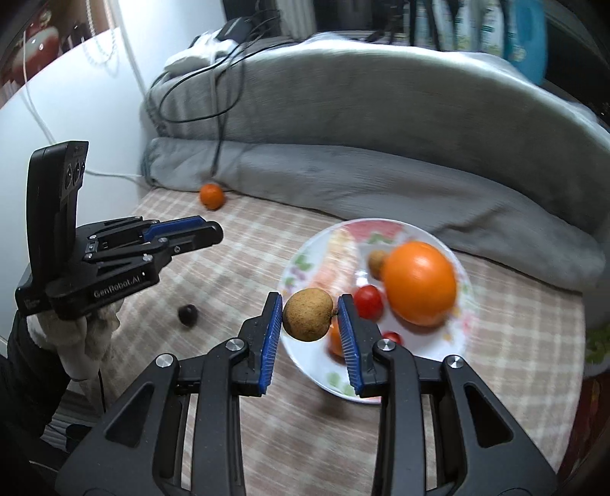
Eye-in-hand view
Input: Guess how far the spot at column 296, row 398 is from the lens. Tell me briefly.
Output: Roughly 17.3 cm.
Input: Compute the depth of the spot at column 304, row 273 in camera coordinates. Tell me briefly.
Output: 22.4 cm or so.
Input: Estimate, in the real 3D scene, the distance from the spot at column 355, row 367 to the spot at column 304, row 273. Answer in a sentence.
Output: I'd say 15.3 cm.
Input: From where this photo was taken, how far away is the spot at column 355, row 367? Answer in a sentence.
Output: It's roughly 7.3 cm from the lens.
